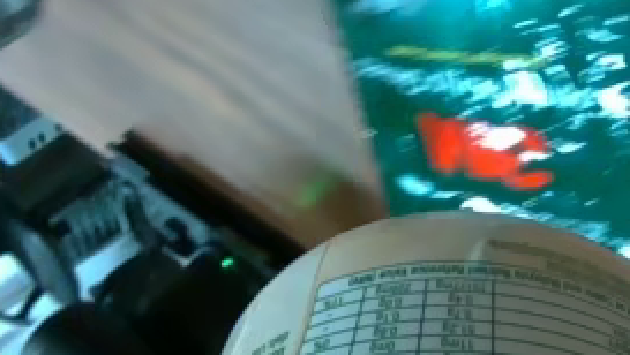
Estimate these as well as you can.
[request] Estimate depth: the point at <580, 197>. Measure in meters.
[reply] Approximately 0.268 meters.
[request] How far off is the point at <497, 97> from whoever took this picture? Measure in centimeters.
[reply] Roughly 26.2 centimeters from the viewpoint.
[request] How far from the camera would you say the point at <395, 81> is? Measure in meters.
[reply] Roughly 0.297 meters.
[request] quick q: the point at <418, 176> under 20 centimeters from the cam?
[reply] No.
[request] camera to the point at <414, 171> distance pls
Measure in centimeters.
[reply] It's roughly 32.6 centimeters from the lens.
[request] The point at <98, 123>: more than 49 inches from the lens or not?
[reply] No.
